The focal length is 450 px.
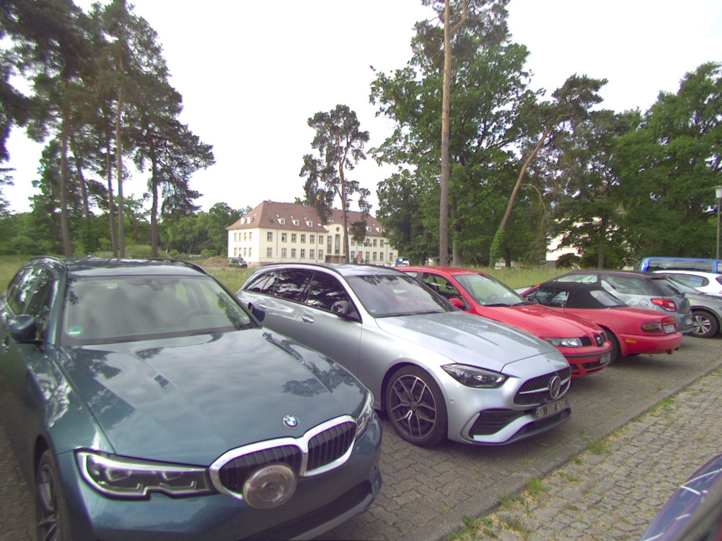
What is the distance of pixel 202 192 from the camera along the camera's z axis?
48.1m

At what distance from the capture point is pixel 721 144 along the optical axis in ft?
179

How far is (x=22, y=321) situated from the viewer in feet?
10.6

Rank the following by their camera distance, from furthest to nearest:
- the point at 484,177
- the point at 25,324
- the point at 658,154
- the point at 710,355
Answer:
the point at 658,154, the point at 484,177, the point at 710,355, the point at 25,324

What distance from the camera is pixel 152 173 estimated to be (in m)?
40.7

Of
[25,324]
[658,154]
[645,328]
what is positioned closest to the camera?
[25,324]

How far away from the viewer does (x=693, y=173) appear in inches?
2249

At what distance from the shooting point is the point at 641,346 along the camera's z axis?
7.00 meters

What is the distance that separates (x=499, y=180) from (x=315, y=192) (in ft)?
76.1

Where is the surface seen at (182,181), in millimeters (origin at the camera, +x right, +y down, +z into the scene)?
(-19450, -9346, 47511)

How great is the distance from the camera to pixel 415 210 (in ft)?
261

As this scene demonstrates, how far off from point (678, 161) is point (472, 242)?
37246mm

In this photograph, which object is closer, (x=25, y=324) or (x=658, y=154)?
(x=25, y=324)

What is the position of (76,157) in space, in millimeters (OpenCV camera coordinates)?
(-26238, -10082, 39737)

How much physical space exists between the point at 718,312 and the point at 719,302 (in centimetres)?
28

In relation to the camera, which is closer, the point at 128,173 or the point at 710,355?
the point at 710,355

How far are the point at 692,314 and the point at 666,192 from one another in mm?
65228

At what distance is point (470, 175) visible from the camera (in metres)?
45.3

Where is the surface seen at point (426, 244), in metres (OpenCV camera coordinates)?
(11.00, -4.26, 76.90)

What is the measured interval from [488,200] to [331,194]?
21904mm

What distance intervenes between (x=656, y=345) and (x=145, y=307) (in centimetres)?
700

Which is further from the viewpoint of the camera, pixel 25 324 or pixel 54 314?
pixel 54 314

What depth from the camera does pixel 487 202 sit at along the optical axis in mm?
46380
